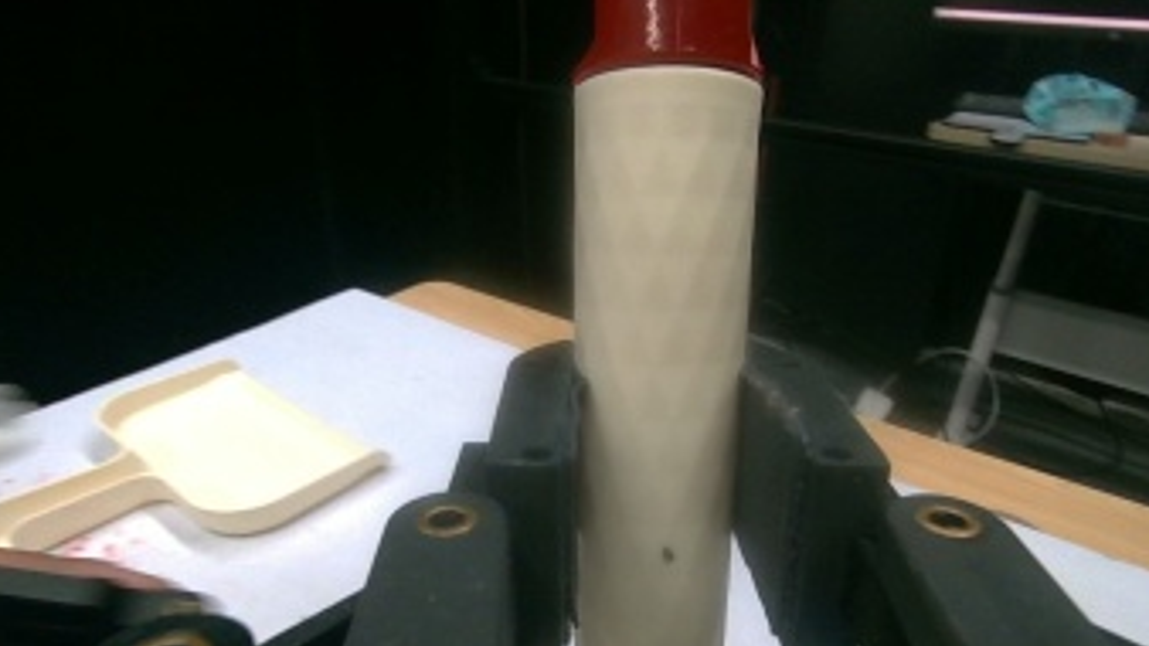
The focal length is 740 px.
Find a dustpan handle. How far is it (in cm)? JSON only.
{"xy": [32, 521], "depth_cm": 35.9}
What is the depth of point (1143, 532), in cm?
43.3
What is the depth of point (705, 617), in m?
0.099
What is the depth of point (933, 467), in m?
0.480
